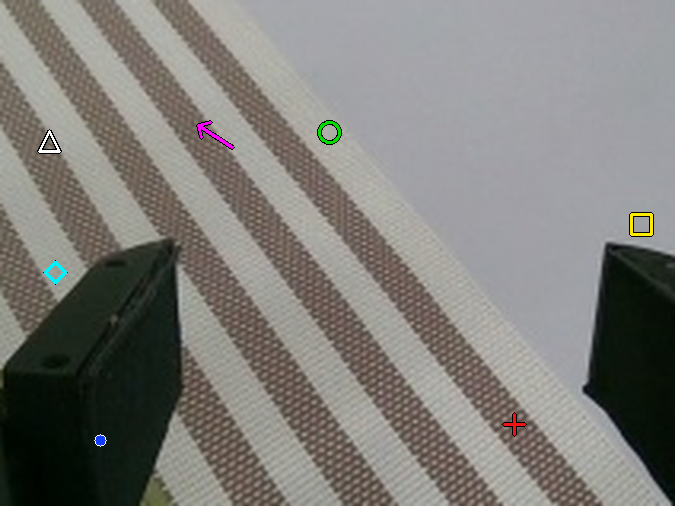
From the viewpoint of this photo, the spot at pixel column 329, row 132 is 229 millimeters away.
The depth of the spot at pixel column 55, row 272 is 191 millimeters.
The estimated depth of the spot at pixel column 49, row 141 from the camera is 212 millimeters.
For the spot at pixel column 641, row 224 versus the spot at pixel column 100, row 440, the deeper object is the spot at pixel column 641, row 224.
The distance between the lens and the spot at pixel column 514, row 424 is 189 millimeters.
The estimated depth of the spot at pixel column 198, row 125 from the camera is 223 millimeters.
